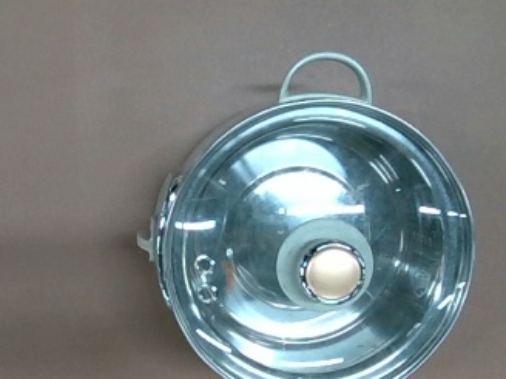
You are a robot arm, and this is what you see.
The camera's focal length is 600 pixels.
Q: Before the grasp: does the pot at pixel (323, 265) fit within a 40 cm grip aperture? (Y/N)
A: Y
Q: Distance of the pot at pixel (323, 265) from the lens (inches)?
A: 16.1 in
